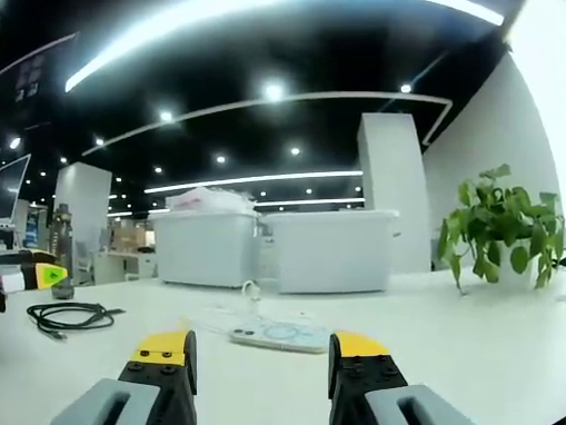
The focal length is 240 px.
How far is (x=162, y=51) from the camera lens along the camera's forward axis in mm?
1987

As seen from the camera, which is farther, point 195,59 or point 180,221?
point 195,59

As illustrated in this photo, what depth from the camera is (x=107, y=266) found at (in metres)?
2.951

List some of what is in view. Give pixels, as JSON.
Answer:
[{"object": "desk", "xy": [479, 365]}]

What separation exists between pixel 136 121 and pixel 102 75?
1.206 m

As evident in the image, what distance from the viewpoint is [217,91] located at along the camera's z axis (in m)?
2.860

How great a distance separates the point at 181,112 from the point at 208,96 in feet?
1.977

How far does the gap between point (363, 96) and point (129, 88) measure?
124.51 inches

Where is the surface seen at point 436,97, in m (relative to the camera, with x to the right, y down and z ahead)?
(2.174, -1.627, 2.493)

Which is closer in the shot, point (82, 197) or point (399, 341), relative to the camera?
point (399, 341)

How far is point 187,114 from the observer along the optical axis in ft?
9.868

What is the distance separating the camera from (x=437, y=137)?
3420mm

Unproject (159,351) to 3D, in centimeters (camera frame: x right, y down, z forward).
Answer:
(-5.2, 5.9, 7.8)

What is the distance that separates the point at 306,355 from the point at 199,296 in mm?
464

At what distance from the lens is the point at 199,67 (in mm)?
2363

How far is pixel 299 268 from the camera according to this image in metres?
0.689

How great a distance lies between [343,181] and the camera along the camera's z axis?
538.2cm

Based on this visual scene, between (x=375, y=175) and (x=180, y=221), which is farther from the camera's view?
(x=375, y=175)
